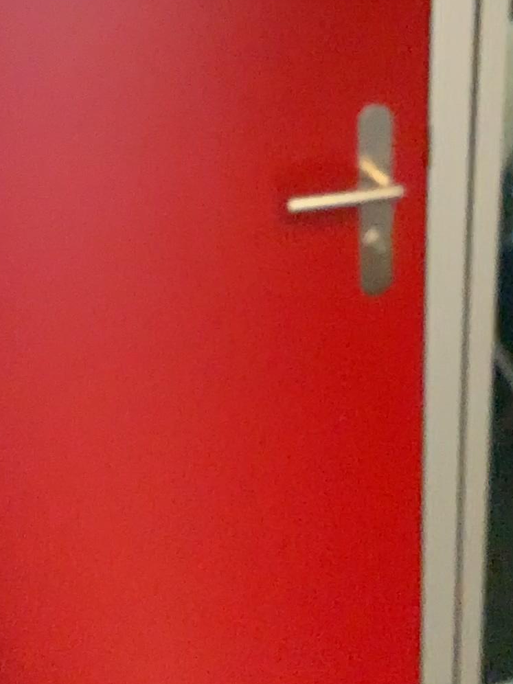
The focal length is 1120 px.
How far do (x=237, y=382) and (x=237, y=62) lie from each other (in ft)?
1.25

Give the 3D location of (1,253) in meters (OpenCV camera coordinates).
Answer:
(-0.26, -0.09, 1.15)

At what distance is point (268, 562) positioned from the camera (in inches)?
57.4

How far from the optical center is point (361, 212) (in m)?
1.25

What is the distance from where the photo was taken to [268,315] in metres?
1.29

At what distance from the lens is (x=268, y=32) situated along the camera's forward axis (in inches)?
44.4

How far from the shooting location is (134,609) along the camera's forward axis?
143cm

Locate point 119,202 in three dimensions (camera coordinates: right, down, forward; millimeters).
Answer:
(-144, -146, 1164)

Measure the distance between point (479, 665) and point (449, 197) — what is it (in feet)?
3.43

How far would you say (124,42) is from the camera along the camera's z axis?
3.56 ft

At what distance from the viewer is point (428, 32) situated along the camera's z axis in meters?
1.18

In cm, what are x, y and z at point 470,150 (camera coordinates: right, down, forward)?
(24, -22, 126)

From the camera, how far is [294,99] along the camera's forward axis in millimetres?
1171

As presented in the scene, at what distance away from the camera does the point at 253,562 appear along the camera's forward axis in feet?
4.76
